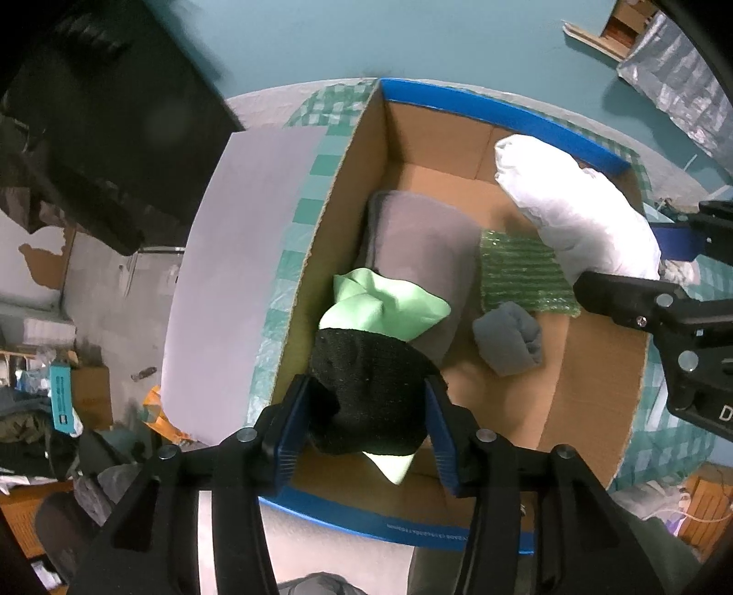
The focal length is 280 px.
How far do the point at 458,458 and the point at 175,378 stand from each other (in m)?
0.32

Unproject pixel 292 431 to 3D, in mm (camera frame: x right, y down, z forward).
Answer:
(-23, 39, 81)

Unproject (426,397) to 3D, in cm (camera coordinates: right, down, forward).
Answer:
(2.5, 3.6, 10.7)

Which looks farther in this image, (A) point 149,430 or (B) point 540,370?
(A) point 149,430

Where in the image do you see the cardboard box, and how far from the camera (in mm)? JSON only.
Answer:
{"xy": [591, 366], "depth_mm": 174}

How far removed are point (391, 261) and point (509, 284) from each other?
0.11 metres

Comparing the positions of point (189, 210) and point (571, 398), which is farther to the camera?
point (189, 210)

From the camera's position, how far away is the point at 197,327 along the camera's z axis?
0.27 metres

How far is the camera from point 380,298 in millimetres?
197

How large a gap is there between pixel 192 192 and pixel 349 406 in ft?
2.92

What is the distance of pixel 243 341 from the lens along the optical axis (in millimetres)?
261

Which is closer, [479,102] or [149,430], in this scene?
[479,102]

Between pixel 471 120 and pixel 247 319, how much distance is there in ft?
0.91

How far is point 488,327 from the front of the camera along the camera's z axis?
7.81 inches

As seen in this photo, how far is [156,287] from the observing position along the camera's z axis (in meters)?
1.11

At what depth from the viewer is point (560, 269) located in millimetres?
218

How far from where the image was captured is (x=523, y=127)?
161mm

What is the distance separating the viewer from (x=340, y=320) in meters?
0.16
